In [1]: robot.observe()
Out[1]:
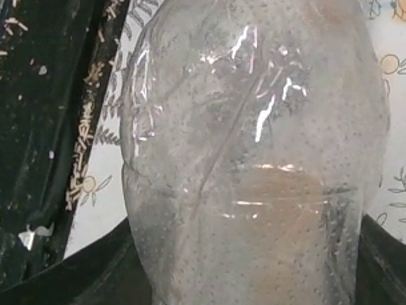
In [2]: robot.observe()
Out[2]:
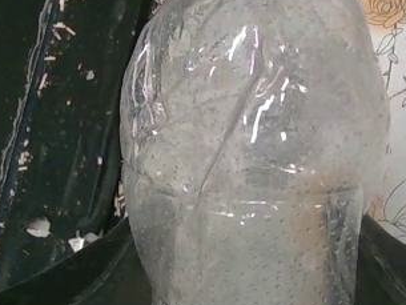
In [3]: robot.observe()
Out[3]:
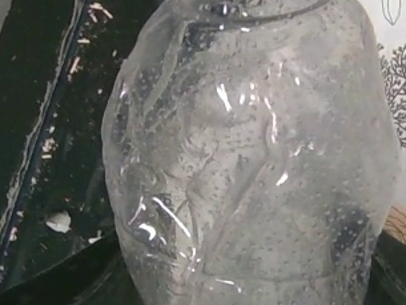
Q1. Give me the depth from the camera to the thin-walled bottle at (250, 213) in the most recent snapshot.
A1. About 3.1 in.

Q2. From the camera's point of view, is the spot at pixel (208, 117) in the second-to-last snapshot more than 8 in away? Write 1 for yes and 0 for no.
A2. 0

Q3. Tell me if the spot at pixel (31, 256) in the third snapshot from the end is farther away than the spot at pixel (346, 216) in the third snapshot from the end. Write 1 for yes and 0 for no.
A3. 1

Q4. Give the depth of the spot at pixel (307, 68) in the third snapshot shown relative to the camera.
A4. About 3.0 in.

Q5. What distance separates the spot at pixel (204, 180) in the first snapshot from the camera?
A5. About 3.5 in.

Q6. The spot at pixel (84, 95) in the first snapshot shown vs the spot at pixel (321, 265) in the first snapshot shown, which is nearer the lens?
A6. The spot at pixel (321, 265) in the first snapshot shown.

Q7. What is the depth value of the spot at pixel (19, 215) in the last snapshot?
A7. About 11.9 in.

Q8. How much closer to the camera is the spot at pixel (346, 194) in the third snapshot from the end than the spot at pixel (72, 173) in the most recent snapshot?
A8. 8.0 in.

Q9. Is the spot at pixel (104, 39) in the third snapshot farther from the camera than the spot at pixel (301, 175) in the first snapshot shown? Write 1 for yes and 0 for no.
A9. 1

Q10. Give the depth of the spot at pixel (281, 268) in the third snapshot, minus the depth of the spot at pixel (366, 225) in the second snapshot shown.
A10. -1.2 in.

